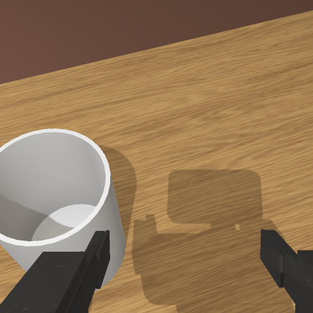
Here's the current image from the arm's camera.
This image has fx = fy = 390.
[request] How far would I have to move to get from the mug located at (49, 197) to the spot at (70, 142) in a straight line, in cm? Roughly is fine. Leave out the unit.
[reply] 8
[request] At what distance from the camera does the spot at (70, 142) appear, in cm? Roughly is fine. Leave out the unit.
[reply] 27
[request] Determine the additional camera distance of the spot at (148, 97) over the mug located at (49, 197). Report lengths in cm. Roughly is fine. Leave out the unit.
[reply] 10
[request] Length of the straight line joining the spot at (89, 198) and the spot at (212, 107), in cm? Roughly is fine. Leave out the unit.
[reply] 17
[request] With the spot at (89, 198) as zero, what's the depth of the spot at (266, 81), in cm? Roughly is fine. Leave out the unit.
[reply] 10
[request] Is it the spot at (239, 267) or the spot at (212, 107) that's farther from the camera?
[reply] spot at (212, 107)
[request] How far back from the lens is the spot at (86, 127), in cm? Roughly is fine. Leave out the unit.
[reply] 41
